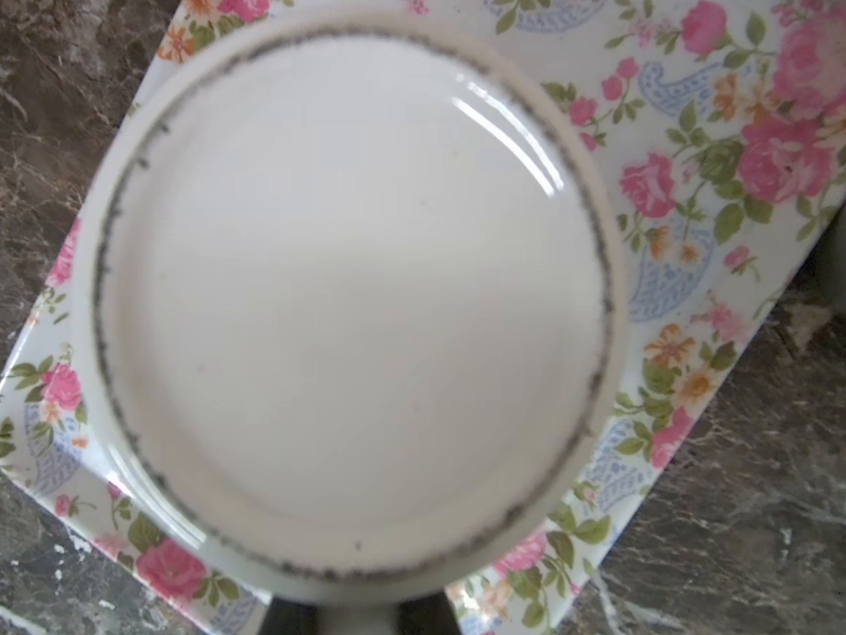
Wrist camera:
Question: In a list sorted by decreasing x-coordinate, would an object exactly at the image centre come before or after the floral tray near (727, 19)?
Answer: after

Question: Is the horizontal gap from the floral tray near (727, 19) to the left edge bigger than half the image width?
Answer: yes

